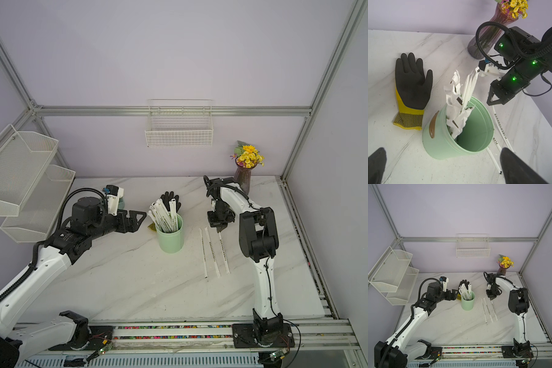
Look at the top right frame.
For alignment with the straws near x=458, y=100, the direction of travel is right.
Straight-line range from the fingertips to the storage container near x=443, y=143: 13.2 cm.
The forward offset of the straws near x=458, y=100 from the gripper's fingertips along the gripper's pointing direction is 6.5 cm.
